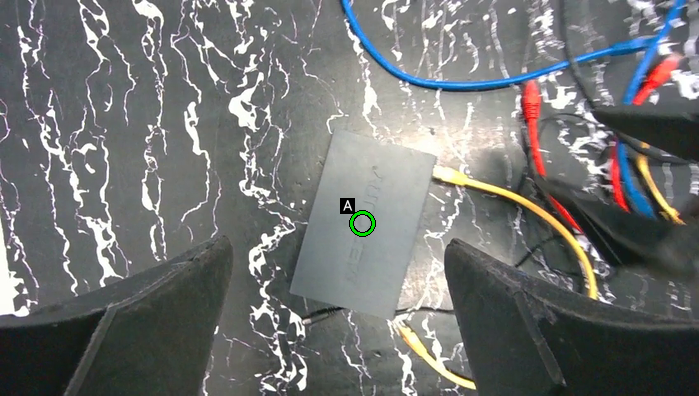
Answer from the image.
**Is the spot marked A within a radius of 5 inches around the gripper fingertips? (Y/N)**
N

